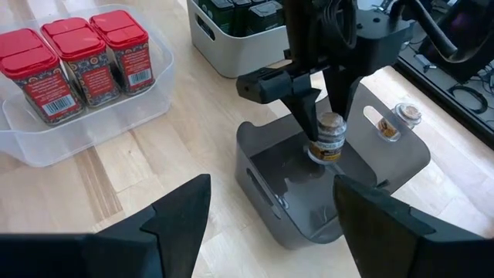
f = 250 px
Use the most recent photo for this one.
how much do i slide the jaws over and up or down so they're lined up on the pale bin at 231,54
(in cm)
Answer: left by 3.6 / up by 4.6
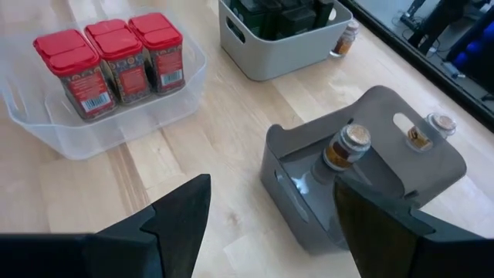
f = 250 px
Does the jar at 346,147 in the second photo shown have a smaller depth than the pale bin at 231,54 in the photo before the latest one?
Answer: Yes
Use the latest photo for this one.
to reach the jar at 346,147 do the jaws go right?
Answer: Yes
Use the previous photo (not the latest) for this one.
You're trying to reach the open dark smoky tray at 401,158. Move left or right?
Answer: right
